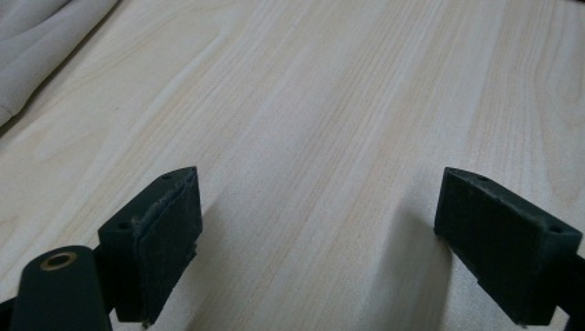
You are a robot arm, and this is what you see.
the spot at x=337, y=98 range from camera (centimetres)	13
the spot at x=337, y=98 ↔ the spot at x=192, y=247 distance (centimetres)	8
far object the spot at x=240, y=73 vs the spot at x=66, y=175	spot at x=240, y=73
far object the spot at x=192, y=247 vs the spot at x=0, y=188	spot at x=0, y=188
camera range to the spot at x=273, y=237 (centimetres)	10
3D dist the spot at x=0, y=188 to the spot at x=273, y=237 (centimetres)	10
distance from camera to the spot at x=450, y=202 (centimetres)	8
